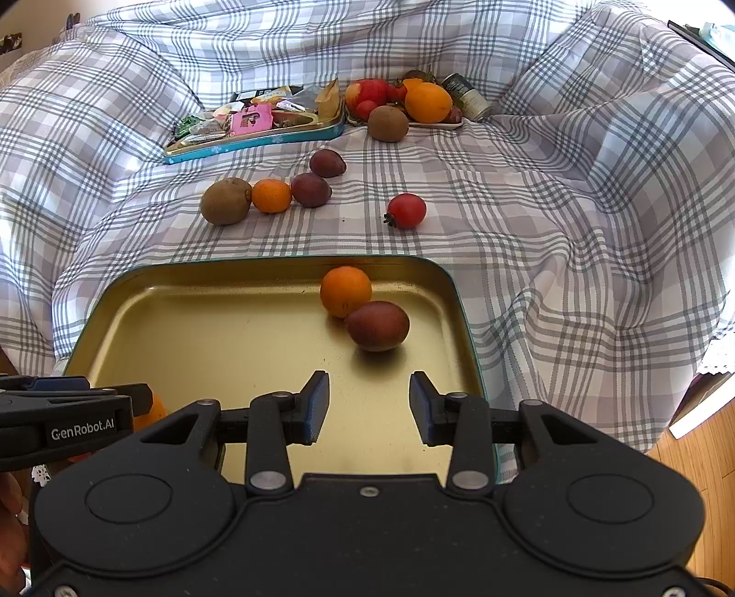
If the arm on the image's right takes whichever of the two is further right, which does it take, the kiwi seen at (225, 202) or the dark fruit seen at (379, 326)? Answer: the dark fruit
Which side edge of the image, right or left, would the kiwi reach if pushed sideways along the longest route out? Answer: right
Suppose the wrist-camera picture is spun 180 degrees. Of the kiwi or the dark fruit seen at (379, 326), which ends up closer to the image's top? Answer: the dark fruit
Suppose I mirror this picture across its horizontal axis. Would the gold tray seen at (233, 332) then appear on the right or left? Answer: left
